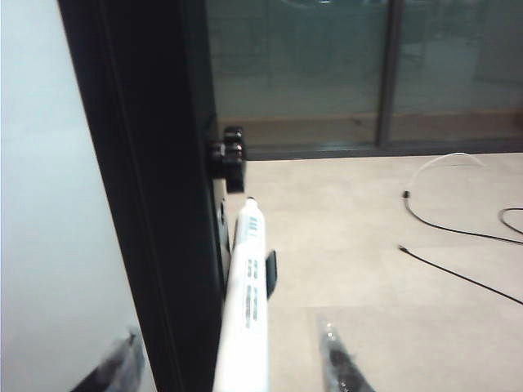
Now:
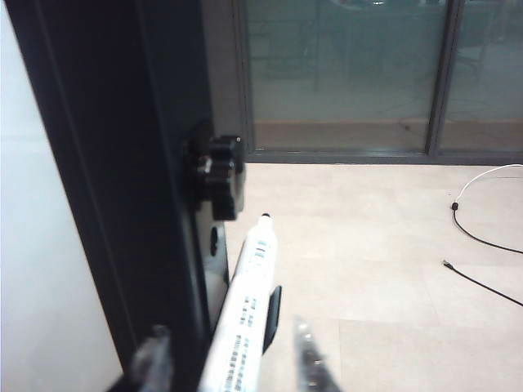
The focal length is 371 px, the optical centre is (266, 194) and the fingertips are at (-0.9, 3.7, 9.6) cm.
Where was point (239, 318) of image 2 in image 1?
[247, 272]
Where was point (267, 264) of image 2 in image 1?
[260, 235]
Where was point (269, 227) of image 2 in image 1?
[256, 207]
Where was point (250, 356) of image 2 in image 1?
[259, 299]
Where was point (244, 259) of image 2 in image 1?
[241, 231]
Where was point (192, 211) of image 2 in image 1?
[211, 186]
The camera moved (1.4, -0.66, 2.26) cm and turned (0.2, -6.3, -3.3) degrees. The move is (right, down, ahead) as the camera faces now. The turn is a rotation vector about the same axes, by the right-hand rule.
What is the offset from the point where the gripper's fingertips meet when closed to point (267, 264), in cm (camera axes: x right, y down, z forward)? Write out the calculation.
Match in image 1: (260, 235)
Lens distortion: small
Without the rotation = (260, 235) rotated by (-0.2, 6.3, 3.3) degrees = (298, 237)
Shift in x = 298 - 267 = 31 px
Pixels from centre = 298 - 266 = 32 px
Depth = (focal length * move right - pixels from centre * move ahead) / shift = (371 * 1.4 - 32 * 2.26) / 31 = (519.4 - 72.32) / 31 = 447.08 / 31 = 14.4 cm
Right of the camera = (x - centre x) * depth / focal length = (267 - 266) * 14.4 / 371 = 0.0 cm
Down from the camera = (y - centre y) * depth / focal length = (264 - 194) * 14.4 / 371 = 2.7 cm
From the fingertips = (right, down, depth) - fingertips = (0.0, 2.7, 14.4) - (-0.9, 3.7, 9.6) = (0.9, -1.0, 4.8) cm
Would the fingertips close on that exact spot? no
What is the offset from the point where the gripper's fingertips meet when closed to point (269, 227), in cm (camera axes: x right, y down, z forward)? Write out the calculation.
Match in image 1: (256, 207)
Lens distortion: small
Without the rotation = (256, 207) rotated by (-0.2, 6.3, 3.3) degrees = (296, 209)
Shift in x = 296 - 269 = 27 px
Pixels from centre = 296 - 266 = 30 px
Depth = (focal length * move right - pixels from centre * move ahead) / shift = (371 * 1.4 - 30 * 2.26) / 27 = (519.4 - 67.8) / 27 = 451.6 / 27 = 16.7 cm
Right of the camera = (x - centre x) * depth / focal length = (269 - 266) * 16.7 / 371 = 0.1 cm
Down from the camera = (y - centre y) * depth / focal length = (227 - 194) * 16.7 / 371 = 1.5 cm
From the fingertips = (right, down, depth) - fingertips = (0.1, 1.5, 16.7) - (-0.9, 3.7, 9.6) = (1.0, -2.2, 7.1) cm
Would the fingertips close on that exact spot? no
